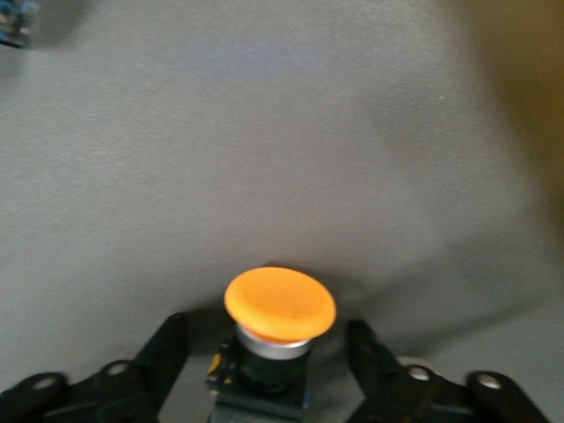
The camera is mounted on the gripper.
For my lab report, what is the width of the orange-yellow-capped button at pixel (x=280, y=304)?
Roughly 40 mm
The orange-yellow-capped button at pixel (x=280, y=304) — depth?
Roughly 119 mm
